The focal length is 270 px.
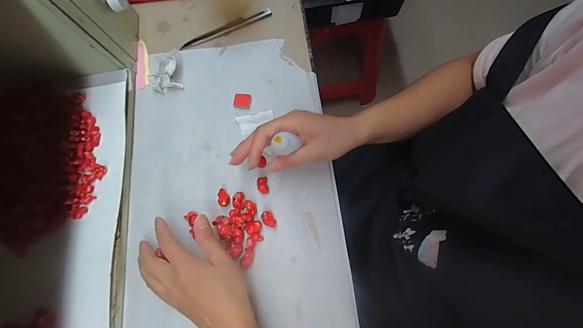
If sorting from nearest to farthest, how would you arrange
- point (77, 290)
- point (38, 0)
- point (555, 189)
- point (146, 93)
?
1. point (555, 189)
2. point (38, 0)
3. point (77, 290)
4. point (146, 93)

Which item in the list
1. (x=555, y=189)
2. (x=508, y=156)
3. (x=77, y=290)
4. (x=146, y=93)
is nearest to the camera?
(x=555, y=189)

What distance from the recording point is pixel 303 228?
0.318 meters

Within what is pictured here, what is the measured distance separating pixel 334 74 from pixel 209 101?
79.0cm

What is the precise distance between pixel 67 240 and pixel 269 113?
28.5 centimetres

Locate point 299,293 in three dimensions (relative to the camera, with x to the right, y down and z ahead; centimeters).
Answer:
(0.9, 14.5, 29.9)

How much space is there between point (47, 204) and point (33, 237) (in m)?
0.040

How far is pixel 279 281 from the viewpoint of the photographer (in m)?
0.306

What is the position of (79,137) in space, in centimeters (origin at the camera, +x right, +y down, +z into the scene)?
(-26.9, -3.3, 33.9)

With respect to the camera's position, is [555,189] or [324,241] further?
[324,241]

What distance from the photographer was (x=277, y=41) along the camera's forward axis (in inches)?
14.86

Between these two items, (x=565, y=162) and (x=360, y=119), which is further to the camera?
(x=360, y=119)

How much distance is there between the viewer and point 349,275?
296 millimetres

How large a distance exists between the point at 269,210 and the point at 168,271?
0.123 meters

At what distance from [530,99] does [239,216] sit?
0.995 ft

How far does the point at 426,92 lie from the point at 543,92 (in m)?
0.117

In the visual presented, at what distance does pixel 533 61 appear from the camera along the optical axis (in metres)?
0.248

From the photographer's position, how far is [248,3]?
40.6cm

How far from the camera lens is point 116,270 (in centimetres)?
30.6

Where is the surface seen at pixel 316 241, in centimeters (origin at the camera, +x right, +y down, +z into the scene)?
(3.0, 9.0, 31.2)

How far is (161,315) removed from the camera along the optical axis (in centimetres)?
30.7

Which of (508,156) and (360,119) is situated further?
(360,119)

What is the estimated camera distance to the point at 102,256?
310 mm
